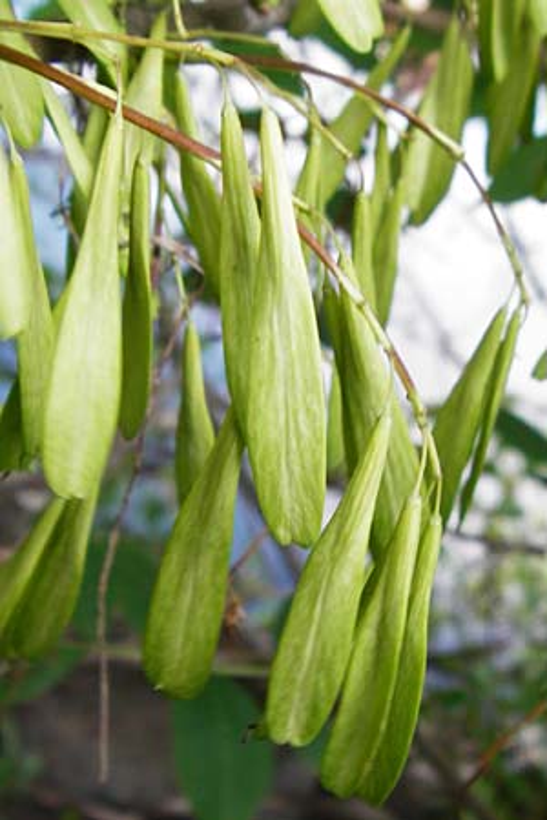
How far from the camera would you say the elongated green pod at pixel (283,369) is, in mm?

149

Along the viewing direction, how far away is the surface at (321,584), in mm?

153

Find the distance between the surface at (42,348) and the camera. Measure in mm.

157

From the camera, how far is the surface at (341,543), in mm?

153

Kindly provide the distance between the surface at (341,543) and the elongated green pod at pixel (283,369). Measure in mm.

16

